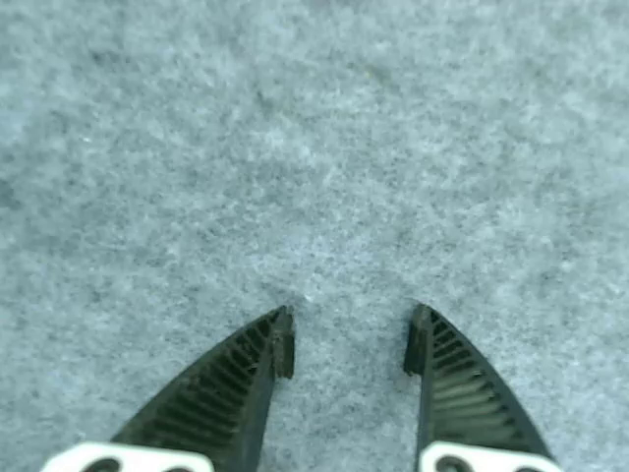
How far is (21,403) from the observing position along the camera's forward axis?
11.3 cm

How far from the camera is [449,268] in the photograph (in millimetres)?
121

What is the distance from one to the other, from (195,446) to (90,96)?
8.4 centimetres

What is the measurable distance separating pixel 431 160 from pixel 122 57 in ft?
0.267

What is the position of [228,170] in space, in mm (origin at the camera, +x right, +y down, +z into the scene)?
(-25, -17, 112)

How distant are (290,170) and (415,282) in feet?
0.148

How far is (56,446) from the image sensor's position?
4.51 inches

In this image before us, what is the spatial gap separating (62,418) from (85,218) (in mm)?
52

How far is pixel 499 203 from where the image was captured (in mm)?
121

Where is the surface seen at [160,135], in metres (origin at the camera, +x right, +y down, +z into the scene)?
(-0.041, -0.025, 0.110)

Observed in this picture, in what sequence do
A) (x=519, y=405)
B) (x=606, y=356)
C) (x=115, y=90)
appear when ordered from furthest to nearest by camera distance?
(x=606, y=356) > (x=115, y=90) > (x=519, y=405)

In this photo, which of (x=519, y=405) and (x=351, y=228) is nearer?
(x=519, y=405)

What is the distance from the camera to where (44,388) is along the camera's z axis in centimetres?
11.3

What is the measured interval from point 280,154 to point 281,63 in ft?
0.074

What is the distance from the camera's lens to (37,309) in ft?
0.365

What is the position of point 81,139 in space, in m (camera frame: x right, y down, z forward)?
(-0.060, -0.024, 0.108)

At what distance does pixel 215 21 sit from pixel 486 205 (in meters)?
0.084

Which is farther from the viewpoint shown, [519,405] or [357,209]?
[357,209]

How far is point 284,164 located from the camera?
11.4cm

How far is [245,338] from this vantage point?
10.3cm

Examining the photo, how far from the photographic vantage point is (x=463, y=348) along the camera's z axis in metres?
0.100

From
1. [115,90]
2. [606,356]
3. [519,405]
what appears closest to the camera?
[519,405]
